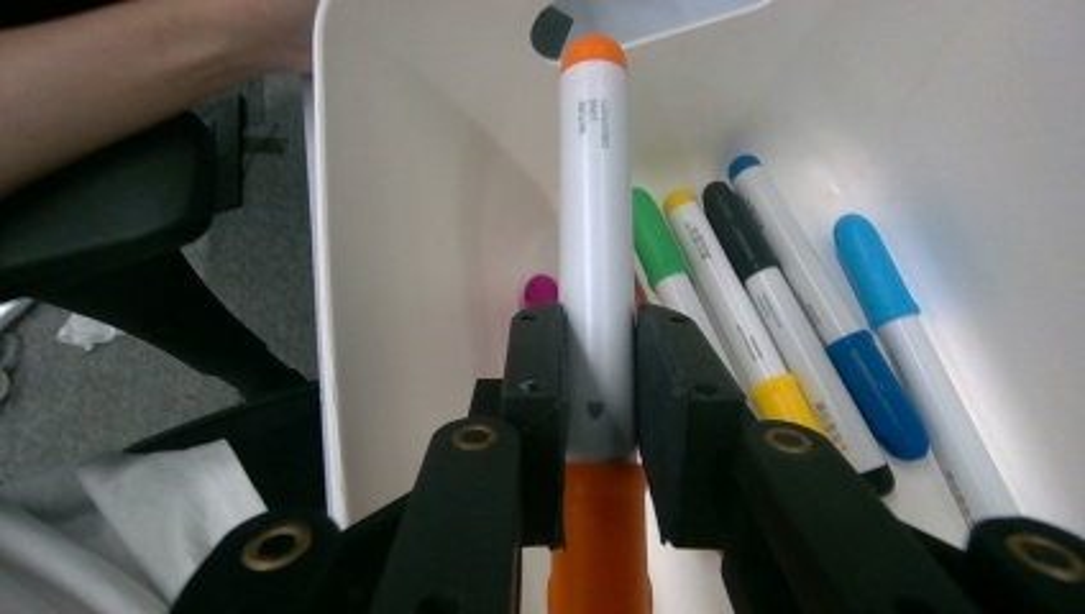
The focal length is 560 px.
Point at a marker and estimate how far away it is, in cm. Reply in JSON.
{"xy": [884, 402], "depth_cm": 19.6}
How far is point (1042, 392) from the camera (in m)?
0.18
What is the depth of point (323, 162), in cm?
11.0
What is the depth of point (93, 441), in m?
1.03
